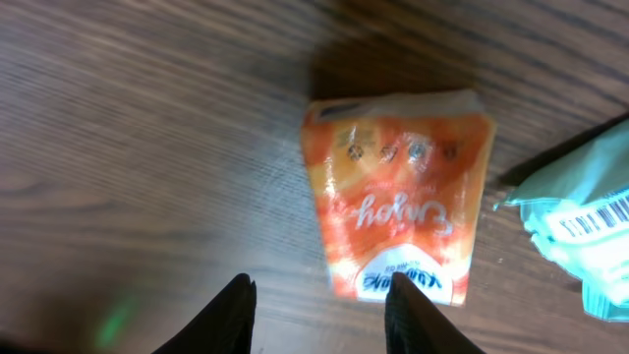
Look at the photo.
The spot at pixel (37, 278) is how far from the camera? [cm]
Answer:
20.1
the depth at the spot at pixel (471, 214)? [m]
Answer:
0.094
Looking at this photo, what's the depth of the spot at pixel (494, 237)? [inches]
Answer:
5.2
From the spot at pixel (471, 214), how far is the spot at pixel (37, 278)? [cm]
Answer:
25.3
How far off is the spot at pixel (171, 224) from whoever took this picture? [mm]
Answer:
155
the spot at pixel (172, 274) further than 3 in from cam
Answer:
yes
